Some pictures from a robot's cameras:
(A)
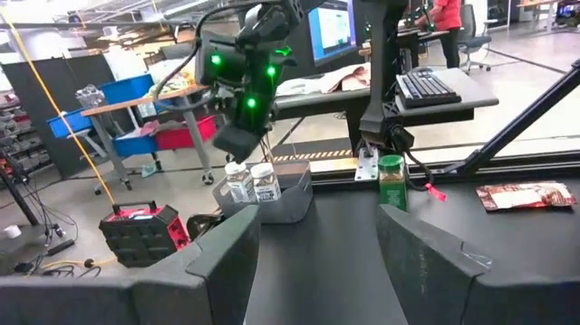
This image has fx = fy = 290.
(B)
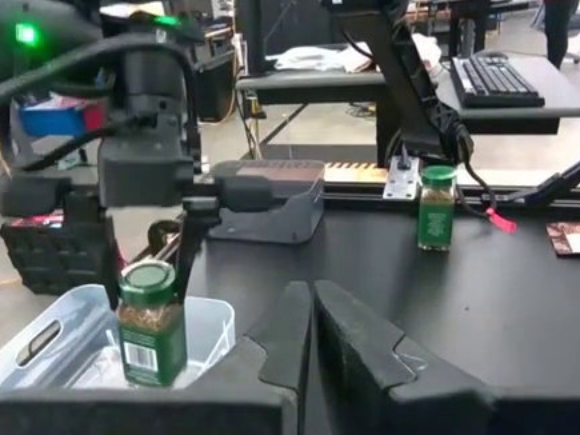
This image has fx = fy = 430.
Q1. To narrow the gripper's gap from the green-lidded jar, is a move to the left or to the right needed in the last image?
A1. left

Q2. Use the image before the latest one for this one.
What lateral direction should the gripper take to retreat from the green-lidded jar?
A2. left

